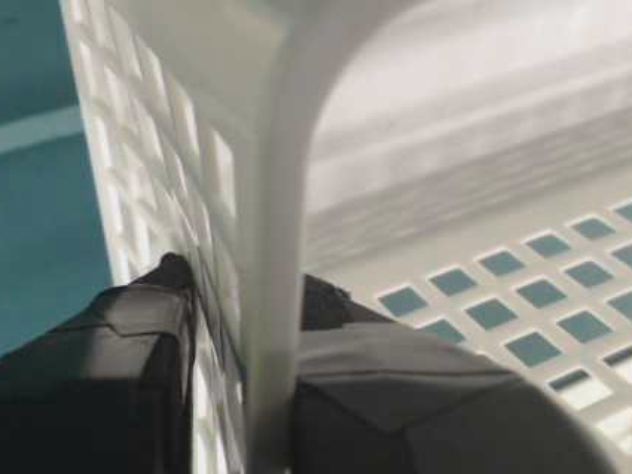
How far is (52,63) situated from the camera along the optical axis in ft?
1.378

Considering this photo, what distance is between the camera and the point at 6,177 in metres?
0.429

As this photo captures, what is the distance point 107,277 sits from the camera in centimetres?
47.8

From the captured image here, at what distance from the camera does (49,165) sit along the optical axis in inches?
17.25

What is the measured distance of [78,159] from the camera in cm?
44.5

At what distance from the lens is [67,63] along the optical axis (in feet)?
1.390

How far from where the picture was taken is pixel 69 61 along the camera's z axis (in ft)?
1.390

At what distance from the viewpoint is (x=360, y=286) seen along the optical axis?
0.242 metres
